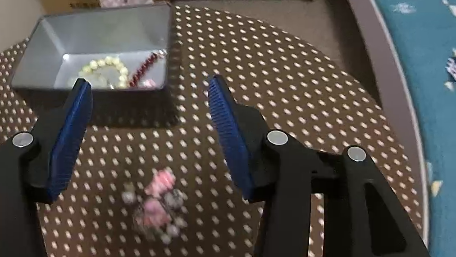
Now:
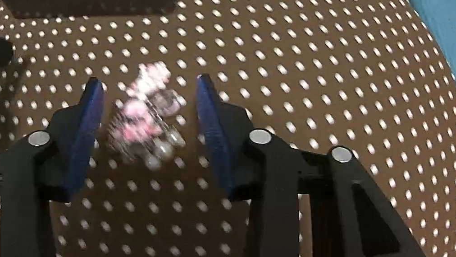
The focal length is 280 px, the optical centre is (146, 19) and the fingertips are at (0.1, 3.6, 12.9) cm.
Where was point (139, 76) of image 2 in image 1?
[153, 180]
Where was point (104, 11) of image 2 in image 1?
[121, 123]
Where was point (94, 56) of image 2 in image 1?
[117, 161]
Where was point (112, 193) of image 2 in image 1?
out of view
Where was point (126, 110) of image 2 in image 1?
[145, 204]
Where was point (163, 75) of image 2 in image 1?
[171, 178]
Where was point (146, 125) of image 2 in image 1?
[161, 215]
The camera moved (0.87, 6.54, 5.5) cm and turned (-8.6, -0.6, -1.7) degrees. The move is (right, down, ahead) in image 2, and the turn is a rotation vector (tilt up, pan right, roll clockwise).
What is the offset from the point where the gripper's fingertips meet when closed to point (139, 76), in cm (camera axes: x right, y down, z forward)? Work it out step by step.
Same point in image 1: (153, 180)
Lens distortion: too large to triangulate
Depth: about 16.7 cm
Right of the camera = (x - centre x) * depth / focal length = (139 - 146) * 16.7 / 280 = -0.4 cm
Down from the camera = (y - centre y) * depth / focal length = (76 - 19) * 16.7 / 280 = 3.4 cm
From the fingertips = (right, down, depth) - fingertips = (-0.4, 3.4, 16.7) - (0.1, 3.6, 12.9) = (-0.5, -0.2, 3.8) cm
Is that point where the fingertips would close? no
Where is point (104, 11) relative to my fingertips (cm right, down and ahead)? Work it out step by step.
Same point in image 1: (121, 123)
Lens distortion: too large to triangulate
Depth: about 20.1 cm
Right of the camera = (x - centre x) * depth / focal length = (104 - 146) * 20.1 / 280 = -3.0 cm
Down from the camera = (y - centre y) * depth / focal length = (11 - 19) * 20.1 / 280 = -0.6 cm
From the fingertips = (right, down, depth) - fingertips = (-3.0, -0.6, 20.1) - (0.1, 3.6, 12.9) = (-3.1, -4.2, 7.2) cm
Is that point where the fingertips would close? no
